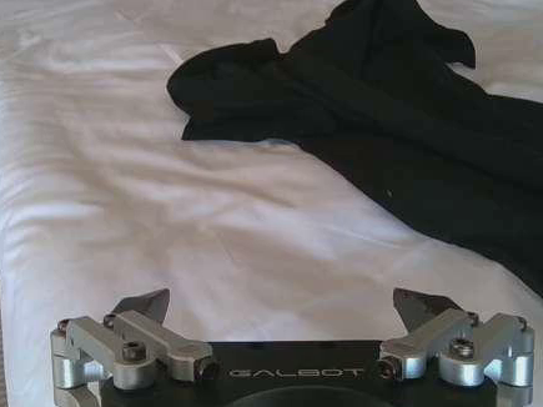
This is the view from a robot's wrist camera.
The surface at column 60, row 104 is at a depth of 0.681 m.
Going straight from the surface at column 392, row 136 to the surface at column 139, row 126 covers 0.306 m.
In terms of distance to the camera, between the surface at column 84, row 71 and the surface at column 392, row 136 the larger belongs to the surface at column 84, row 71.
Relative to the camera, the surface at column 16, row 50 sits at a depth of 0.924 m.
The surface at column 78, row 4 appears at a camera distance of 1.148 m.
